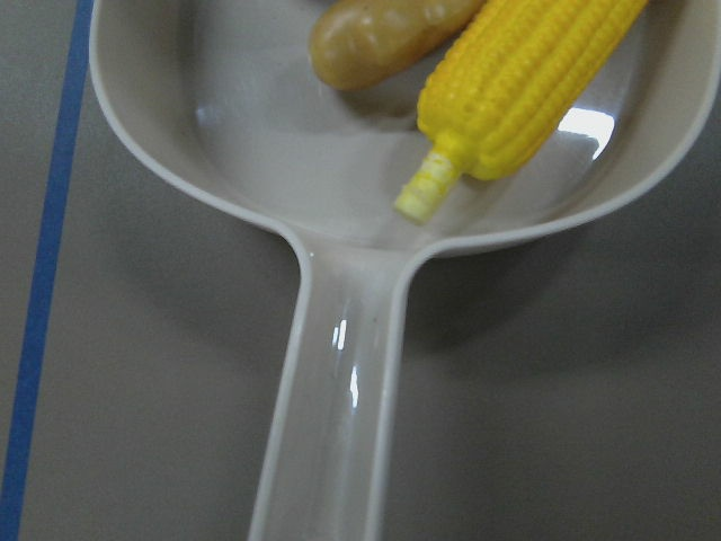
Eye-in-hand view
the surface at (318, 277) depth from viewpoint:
15.8 centimeters
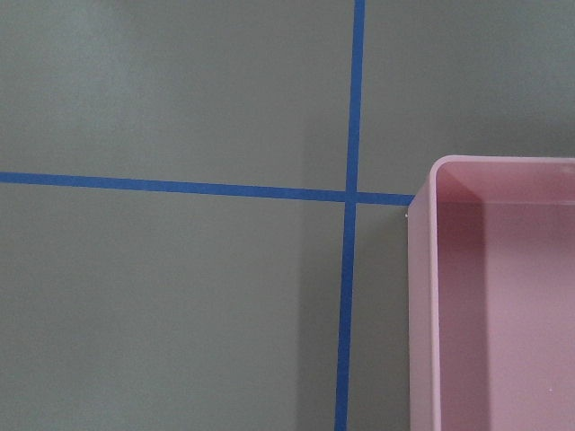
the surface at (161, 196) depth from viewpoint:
38.0 centimeters
